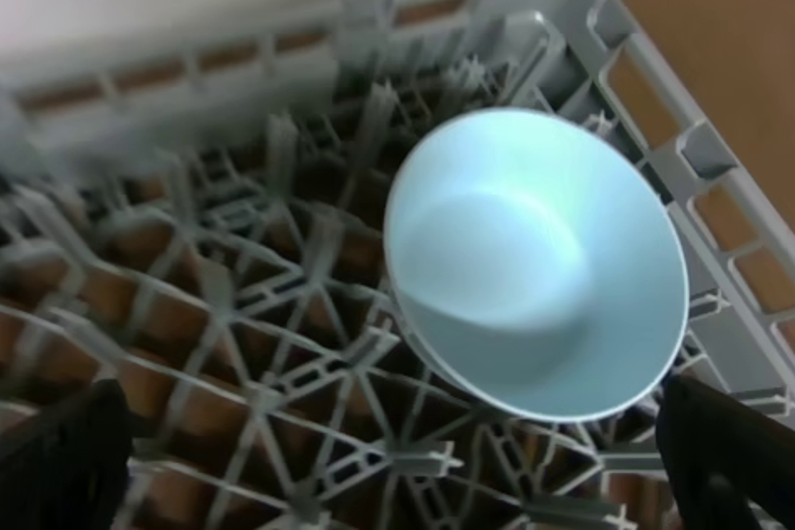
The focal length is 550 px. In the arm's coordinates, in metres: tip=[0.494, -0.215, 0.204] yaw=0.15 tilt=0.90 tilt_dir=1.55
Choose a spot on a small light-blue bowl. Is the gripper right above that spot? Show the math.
Small light-blue bowl: at (537, 255)
Where the gripper would land: (301, 469)
Offset right in the picture: about 0.090 m
Offset up in the picture: about 0.083 m
Picture right, in the arm's axes = (cos(yaw), sin(yaw)) = (cos(0.15), sin(0.15)) = (0.989, 0.149)
Picture up, in the arm's axes = (-sin(yaw), cos(yaw)) = (-0.149, 0.989)
Move = offset right * picture right + offset up * picture up = 0.090 * (0.989, 0.149) + 0.083 * (-0.149, 0.989) = (0.077, 0.095) m
Target = tip + move = (0.494, -0.215) + (0.077, 0.095) = (0.571, -0.120) m
Distance to move = sqrt(0.077^2 + 0.095^2) = 0.122 m
Lined up (within 0.02 m)? 0.122 >= 0.02, so no
